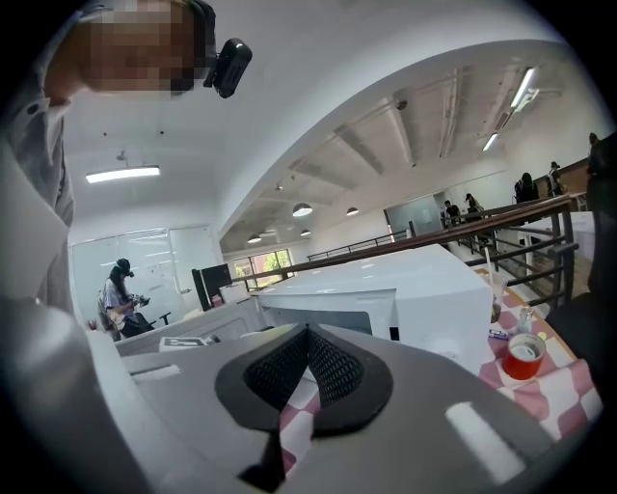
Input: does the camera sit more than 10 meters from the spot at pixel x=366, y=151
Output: no
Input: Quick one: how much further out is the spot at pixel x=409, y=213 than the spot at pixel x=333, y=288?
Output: Something like 5.24 meters.
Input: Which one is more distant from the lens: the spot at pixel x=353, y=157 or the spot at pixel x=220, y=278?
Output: The spot at pixel x=353, y=157 is deeper.
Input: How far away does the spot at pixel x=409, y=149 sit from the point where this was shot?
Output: Estimated at 3.59 meters.
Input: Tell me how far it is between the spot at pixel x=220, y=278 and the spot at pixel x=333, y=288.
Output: 1.93 meters or so.
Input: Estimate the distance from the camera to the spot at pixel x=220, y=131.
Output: 2.16 meters or so.
